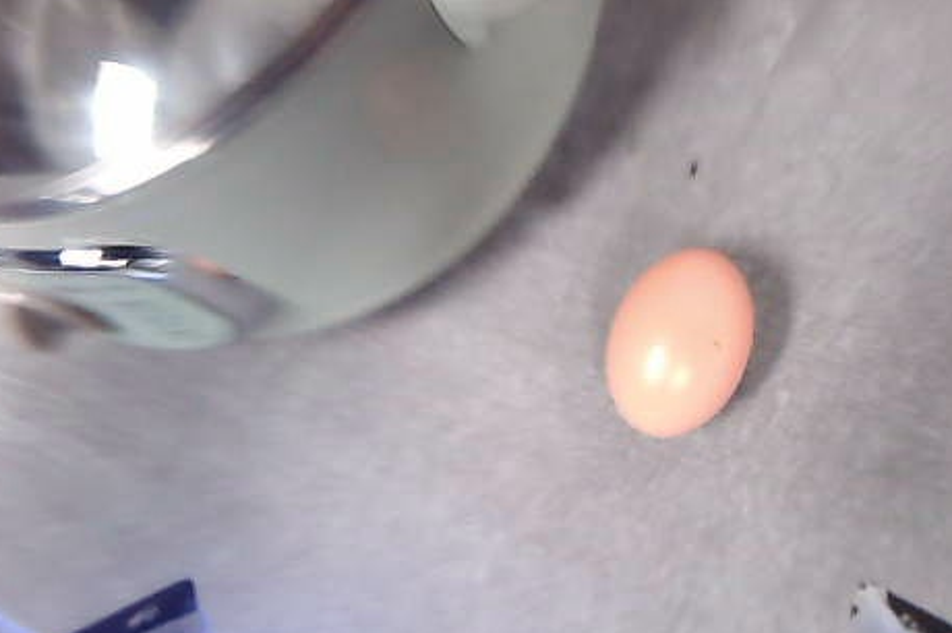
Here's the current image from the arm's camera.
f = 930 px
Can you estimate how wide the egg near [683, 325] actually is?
Maybe 0.042 m.
